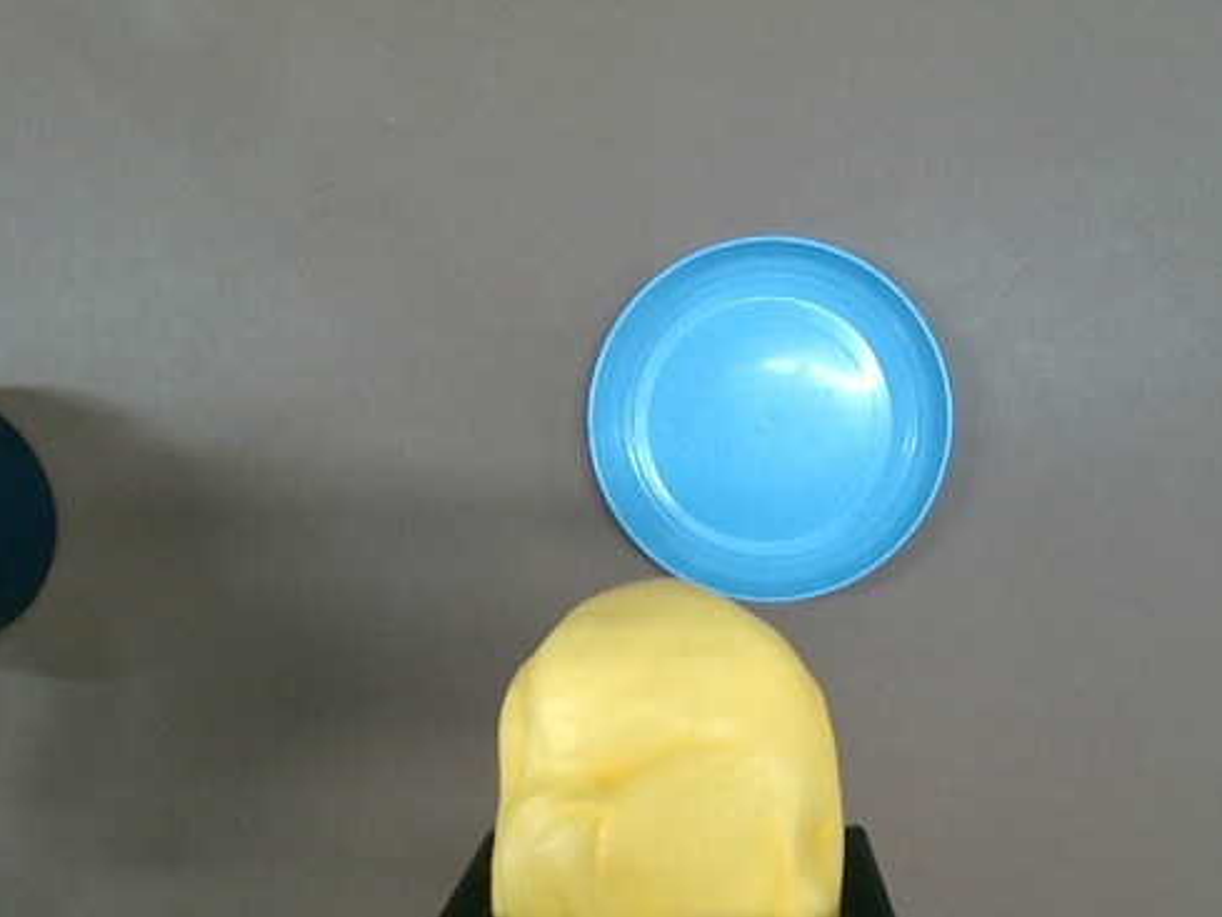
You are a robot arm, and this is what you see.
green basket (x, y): not in the image
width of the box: not in view
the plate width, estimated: 20 cm
